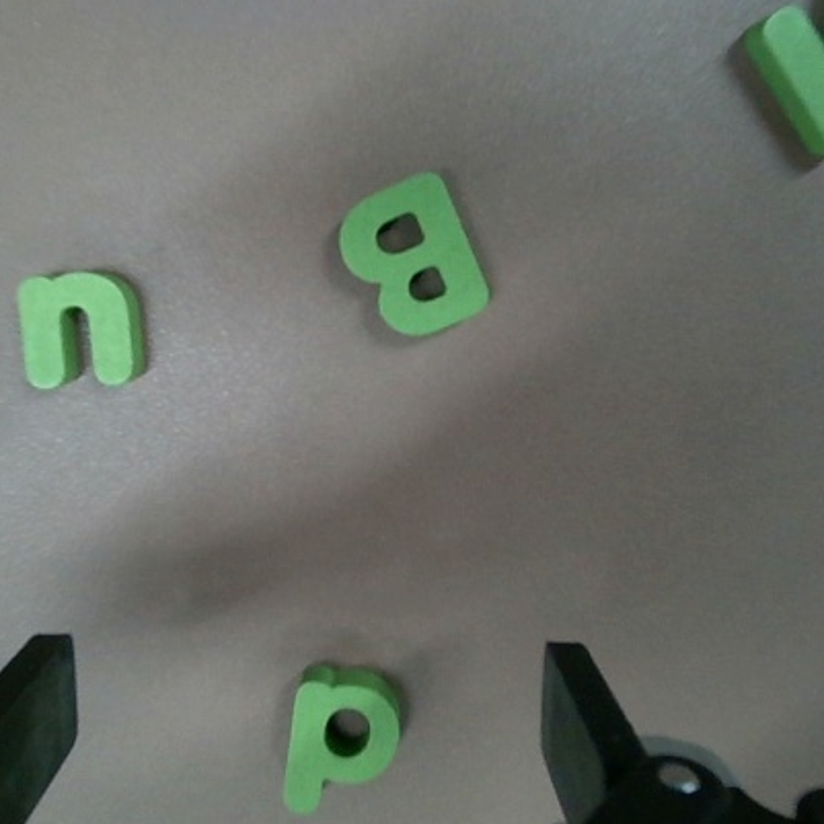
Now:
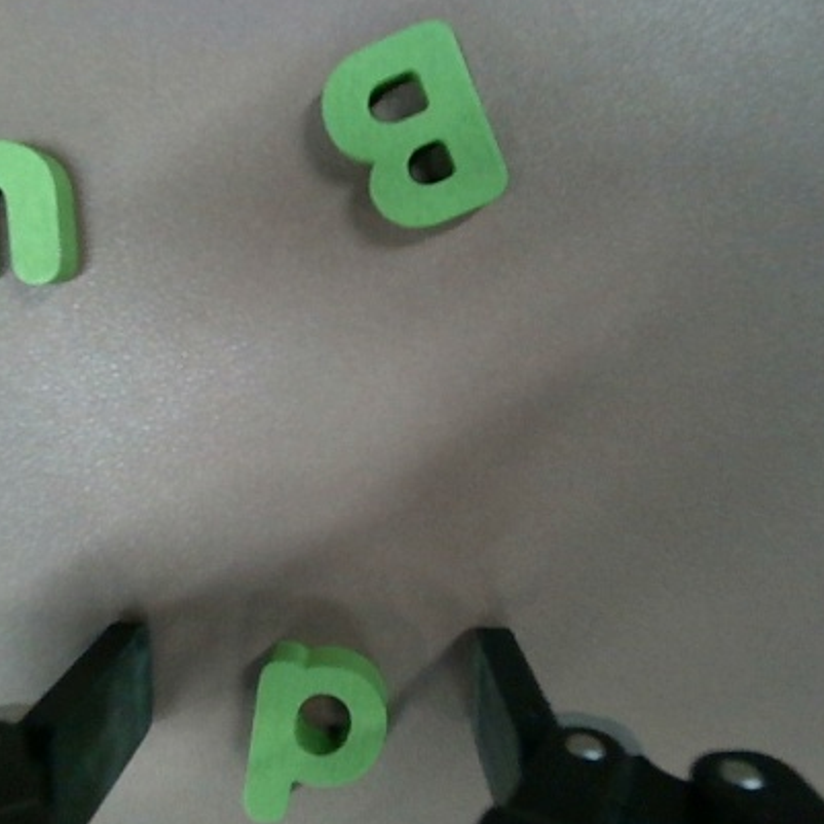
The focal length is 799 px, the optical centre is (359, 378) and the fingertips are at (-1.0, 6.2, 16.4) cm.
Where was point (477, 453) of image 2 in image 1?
[469, 510]
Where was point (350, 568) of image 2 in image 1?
[368, 604]
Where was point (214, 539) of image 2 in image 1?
[254, 582]
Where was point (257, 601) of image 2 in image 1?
[293, 630]
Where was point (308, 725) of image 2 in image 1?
[336, 733]
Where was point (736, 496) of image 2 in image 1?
[683, 542]
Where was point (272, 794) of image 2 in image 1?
[306, 790]
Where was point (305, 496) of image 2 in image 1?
[329, 547]
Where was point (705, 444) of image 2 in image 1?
[655, 500]
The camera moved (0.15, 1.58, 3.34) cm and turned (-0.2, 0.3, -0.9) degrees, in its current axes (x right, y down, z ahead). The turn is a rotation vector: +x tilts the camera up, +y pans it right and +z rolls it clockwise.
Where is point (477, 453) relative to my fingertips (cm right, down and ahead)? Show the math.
In image 1: (469, 510)
Lens distortion: small
With the camera's turn undone = (469, 510) rotated by (0.2, -0.3, 0.9) degrees = (463, 509)
Disparity in y = 509 - 453 = 56 px
Pixels from centre = 509 - 378 = 131 px
Depth = (focal length * move down - pixels from centre * move ahead) / disparity = (799 * 1.58 - 131 * 3.34) / 56 = (1262.42 - 437.54) / 56 = 824.88 / 56 = 14.7 cm
Right of the camera = (x - centre x) * depth / focal length = (477 - 359) * 14.7 / 799 = 2.2 cm
Down from the camera = (y - centre y) * depth / focal length = (453 - 378) * 14.7 / 799 = 1.4 cm
Offset = (right, down, depth) - fingertips = (2.2, 1.4, 14.7) - (-1.0, 6.2, 16.4) = (3.2, -4.8, -1.7) cm
Between the fingers? no
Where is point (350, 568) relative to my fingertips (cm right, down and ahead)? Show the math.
In image 1: (368, 604)
Lens distortion: small
With the camera's turn undone = (368, 604) rotated by (0.2, -0.3, 0.9) degrees = (360, 601)
Disparity in y = 601 - 568 = 33 px
Pixels from centre = 601 - 378 = 223 px
Depth = (focal length * move down - pixels from centre * move ahead) / disparity = (799 * 1.58 - 223 * 3.34) / 33 = (1262.42 - 744.82) / 33 = 517.6 / 33 = 15.7 cm
Right of the camera = (x - centre x) * depth / focal length = (350 - 359) * 15.7 / 799 = -0.2 cm
Down from the camera = (y - centre y) * depth / focal length = (568 - 378) * 15.7 / 799 = 3.7 cm
Offset = (right, down, depth) - fingertips = (-0.2, 3.7, 15.7) - (-1.0, 6.2, 16.4) = (0.8, -2.5, -0.7) cm
Between the fingers? no
